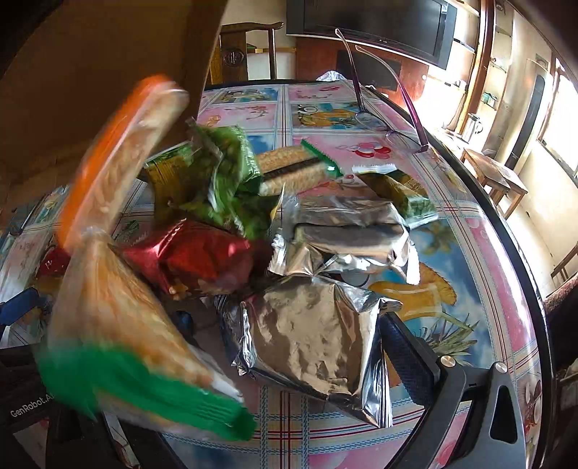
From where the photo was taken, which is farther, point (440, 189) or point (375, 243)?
point (440, 189)

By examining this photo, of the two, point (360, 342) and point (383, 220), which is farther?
point (383, 220)

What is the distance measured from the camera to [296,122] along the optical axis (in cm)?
27.1

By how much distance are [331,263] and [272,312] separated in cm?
3.6

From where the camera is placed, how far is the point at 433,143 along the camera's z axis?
0.799 ft

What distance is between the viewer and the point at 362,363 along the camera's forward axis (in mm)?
78

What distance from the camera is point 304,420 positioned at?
83 millimetres

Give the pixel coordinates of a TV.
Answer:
(369, 25)

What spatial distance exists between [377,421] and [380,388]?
17 millimetres

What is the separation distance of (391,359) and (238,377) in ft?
0.245

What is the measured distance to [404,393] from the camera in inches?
3.43

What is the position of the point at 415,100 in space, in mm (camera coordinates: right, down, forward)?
(1077, -1236, 1287)

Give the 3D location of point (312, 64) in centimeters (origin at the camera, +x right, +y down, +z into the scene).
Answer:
(18.3, -124.7, 110.0)

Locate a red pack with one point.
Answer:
(195, 260)

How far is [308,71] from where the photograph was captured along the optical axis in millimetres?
1145

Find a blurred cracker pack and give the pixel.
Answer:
(119, 325)

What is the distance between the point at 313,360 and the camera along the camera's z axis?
0.272ft

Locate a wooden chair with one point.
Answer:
(234,58)

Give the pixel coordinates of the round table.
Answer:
(506, 288)

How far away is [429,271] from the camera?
0.424 ft

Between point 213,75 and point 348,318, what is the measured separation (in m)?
1.558
